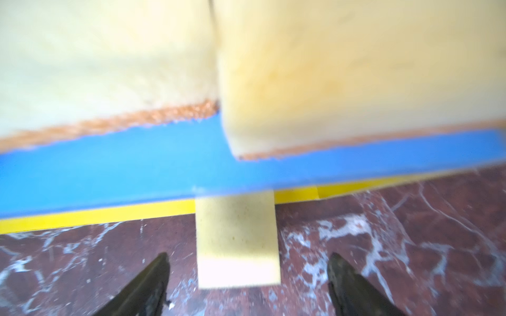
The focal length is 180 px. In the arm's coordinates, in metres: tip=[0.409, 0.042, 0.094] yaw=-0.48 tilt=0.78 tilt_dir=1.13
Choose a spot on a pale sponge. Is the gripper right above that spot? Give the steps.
Pale sponge: pixel (236, 232)
Spot straight below the gripper: (247, 246)
Gap right in the picture ≈ -0.009 m
Gap up in the picture ≈ 0.010 m
Picture right, in the arm's axes = (cos(yaw), sin(yaw)) = (cos(-0.48), sin(-0.48)) = (0.887, -0.462)
Picture up, in the arm's axes = (-sin(yaw), cos(yaw)) = (0.462, 0.887)
Move = gap right × picture right + gap up × picture up = -0.009 × (0.887, -0.462) + 0.010 × (0.462, 0.887) = (-0.003, 0.013) m
Goal = tip + move = (0.409, 0.042) + (-0.003, 0.013) = (0.406, 0.055) m
Distance to move = √((-0.003)² + 0.013²) = 0.013 m
Lined up (within 0.02 m)? 0.013 < 0.02, so yes
